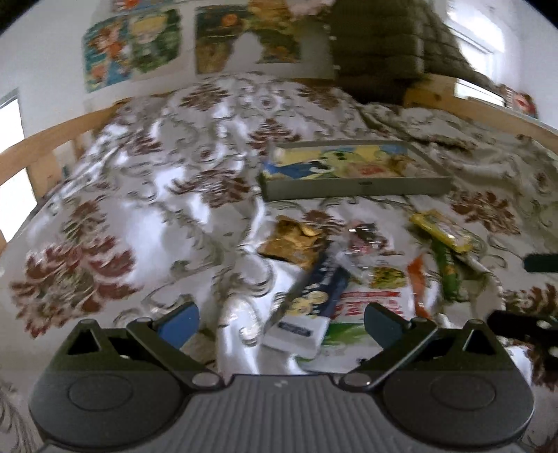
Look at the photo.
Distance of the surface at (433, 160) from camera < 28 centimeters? no
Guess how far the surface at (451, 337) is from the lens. 7.3 centimeters
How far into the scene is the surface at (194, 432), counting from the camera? 4.0 centimeters
